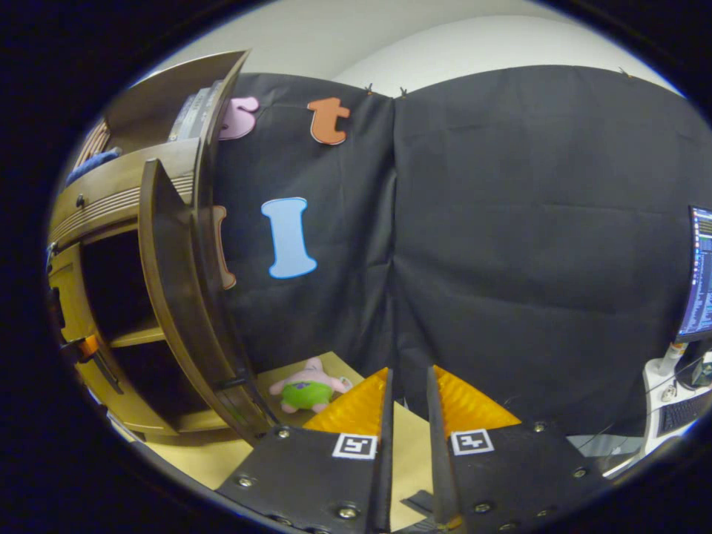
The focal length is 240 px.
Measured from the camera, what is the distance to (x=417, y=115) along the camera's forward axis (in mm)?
835

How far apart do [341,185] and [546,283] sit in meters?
0.845

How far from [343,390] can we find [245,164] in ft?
2.846

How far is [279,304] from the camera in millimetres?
823

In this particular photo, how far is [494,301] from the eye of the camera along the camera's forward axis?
0.704m

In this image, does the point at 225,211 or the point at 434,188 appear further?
the point at 434,188

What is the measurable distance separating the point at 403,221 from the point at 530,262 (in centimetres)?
56.7

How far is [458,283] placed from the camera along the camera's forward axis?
815 millimetres

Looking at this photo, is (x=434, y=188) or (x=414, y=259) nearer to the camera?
(x=434, y=188)

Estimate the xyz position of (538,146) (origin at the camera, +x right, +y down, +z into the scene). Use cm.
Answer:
(51.9, -43.0, 46.9)

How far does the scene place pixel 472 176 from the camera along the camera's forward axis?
689 millimetres

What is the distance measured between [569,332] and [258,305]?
1.037 m

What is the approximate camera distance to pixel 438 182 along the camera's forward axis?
813 millimetres

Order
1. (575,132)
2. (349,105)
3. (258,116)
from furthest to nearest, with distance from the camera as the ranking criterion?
(349,105)
(258,116)
(575,132)

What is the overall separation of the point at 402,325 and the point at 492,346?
1.618 feet

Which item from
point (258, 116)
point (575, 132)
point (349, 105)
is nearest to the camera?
point (575, 132)

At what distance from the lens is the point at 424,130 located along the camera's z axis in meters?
0.819

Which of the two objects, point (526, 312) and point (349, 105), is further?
point (349, 105)

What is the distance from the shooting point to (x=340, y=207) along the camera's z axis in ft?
3.002

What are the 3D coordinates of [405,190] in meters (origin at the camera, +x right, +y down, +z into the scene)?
(0.201, -0.378, 0.960)

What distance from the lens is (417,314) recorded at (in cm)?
102.7

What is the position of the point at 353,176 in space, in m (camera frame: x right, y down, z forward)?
(-0.025, -0.425, 0.922)

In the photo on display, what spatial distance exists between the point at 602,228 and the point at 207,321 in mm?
940
